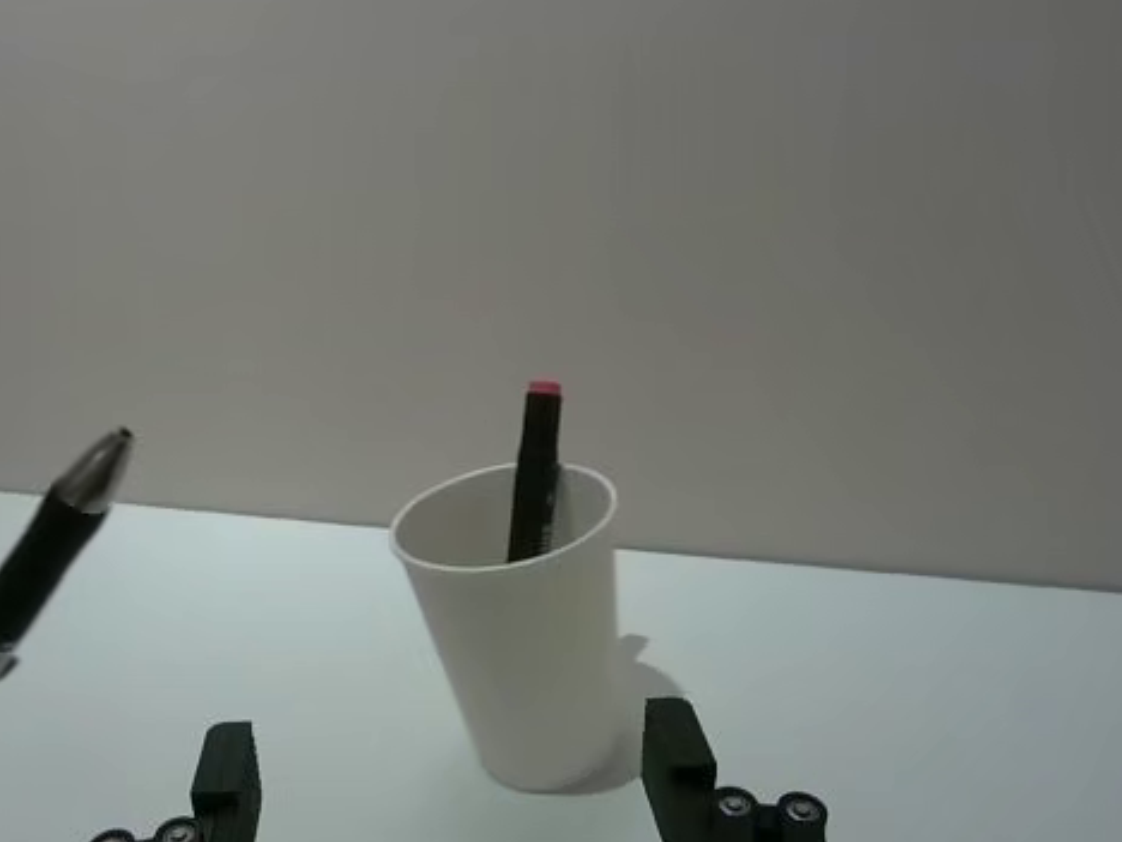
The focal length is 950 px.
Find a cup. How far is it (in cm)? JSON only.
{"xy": [521, 632], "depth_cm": 33.6}
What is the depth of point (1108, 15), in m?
0.33
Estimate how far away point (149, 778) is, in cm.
46.0
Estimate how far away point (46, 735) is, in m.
0.51
